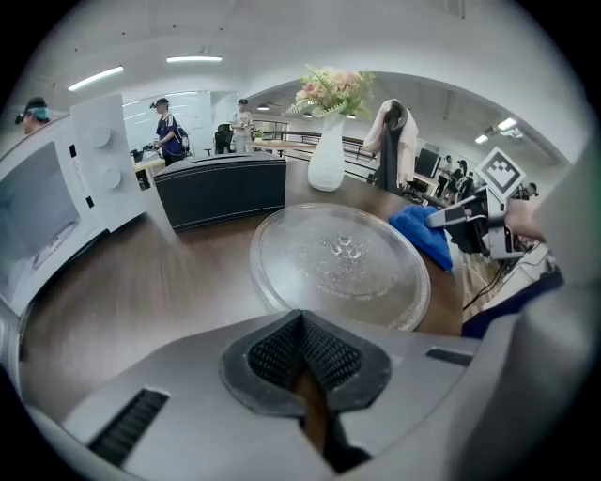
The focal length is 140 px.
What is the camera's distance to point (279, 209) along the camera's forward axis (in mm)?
264

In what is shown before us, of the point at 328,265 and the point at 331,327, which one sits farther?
the point at 328,265

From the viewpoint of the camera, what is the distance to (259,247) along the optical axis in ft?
0.60

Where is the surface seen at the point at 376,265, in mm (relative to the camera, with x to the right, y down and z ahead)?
(103, 34, 177)

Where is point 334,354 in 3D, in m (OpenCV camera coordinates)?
(0.020, 0.066, 0.068)

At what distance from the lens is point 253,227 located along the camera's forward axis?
0.22 m

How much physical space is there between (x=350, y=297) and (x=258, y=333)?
0.10 meters

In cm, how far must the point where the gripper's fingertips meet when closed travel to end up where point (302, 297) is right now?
2.6

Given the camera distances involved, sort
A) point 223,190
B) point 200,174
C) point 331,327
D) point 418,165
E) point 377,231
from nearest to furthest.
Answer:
point 331,327 < point 200,174 < point 223,190 < point 377,231 < point 418,165

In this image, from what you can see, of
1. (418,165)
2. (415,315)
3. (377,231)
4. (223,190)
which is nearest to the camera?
(415,315)

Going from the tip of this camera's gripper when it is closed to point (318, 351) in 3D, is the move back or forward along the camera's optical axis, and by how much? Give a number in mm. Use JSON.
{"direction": "back", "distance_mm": 31}

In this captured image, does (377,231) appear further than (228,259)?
Yes

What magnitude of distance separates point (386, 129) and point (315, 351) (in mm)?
731

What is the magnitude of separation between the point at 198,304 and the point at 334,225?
0.22 m

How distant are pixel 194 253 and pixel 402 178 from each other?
975mm

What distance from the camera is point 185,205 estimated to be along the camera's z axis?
7.03 inches

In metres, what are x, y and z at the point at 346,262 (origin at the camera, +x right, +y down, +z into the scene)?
(0.061, 0.029, 0.177)

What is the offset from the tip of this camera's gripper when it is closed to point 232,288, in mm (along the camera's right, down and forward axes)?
(-79, -2, 27)

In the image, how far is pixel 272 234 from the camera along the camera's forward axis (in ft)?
0.67

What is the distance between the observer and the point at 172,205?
6.56 inches

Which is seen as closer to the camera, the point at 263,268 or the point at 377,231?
the point at 263,268

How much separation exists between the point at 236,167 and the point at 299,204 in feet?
0.49

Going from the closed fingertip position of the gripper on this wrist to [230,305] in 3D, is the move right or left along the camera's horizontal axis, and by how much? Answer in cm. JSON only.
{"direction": "left", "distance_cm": 7.5}

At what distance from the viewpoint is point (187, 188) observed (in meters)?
0.17

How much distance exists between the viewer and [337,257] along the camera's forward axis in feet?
0.60

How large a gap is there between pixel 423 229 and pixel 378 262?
13.1 cm

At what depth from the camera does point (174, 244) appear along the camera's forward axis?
0.17 m
